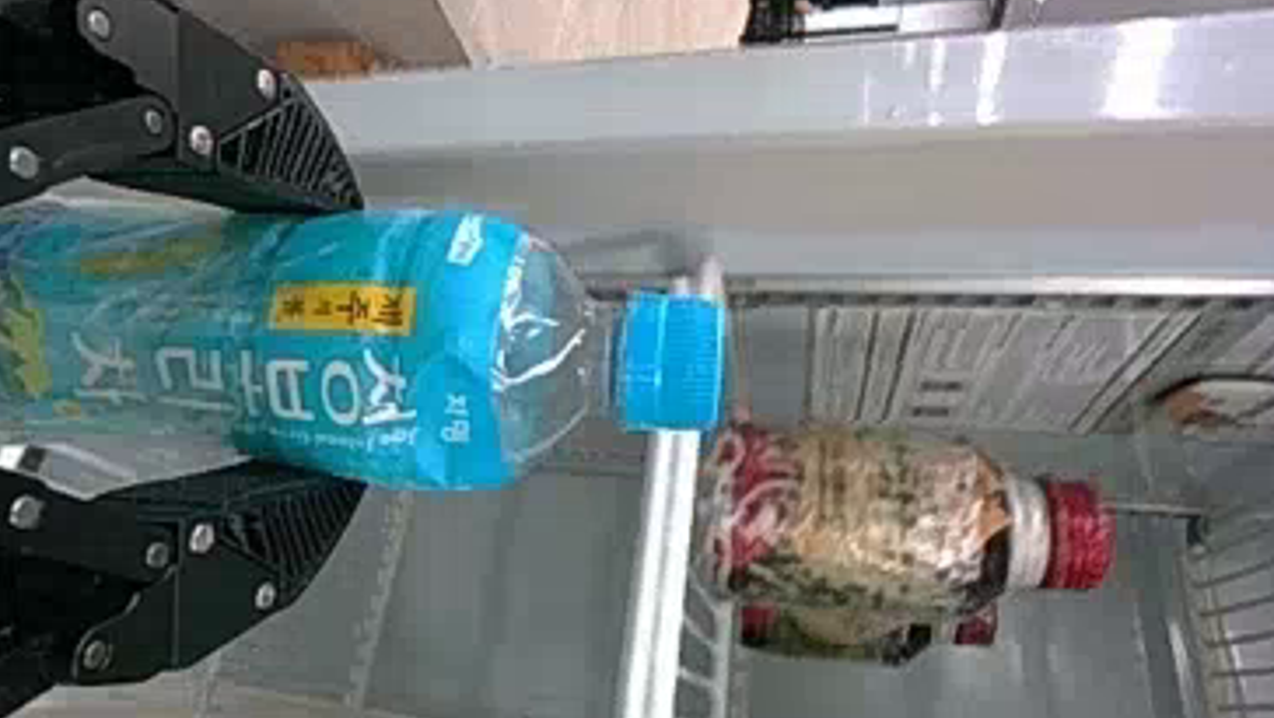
Always grabbing the rightmost remaining item in view, which of the blue cap at (666, 380) or the blue-capped bottle at (383, 344) gets picked second?
The blue-capped bottle.
Suppose a bug flipped the camera feed horizontally. Would the blue-capped bottle at (383, 344) then show up to the left or right of the blue cap at (666, 380)?
Right.
